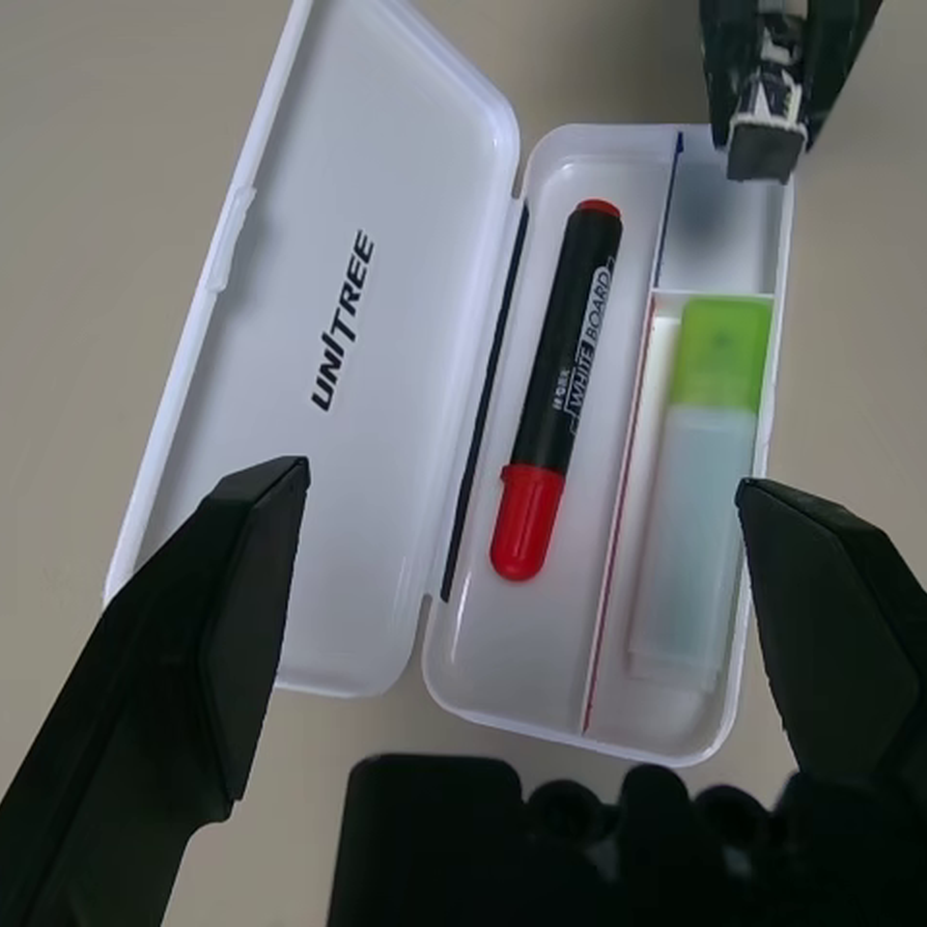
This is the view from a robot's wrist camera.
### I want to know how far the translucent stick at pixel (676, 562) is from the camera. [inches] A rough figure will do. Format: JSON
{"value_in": 9}

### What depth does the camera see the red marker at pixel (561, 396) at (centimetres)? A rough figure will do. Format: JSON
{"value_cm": 23}

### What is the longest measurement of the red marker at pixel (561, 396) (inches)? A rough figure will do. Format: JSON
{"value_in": 5}

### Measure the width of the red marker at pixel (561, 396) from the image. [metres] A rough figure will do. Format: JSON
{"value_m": 0.02}

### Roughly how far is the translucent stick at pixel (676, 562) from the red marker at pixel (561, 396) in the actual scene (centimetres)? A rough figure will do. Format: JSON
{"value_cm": 6}

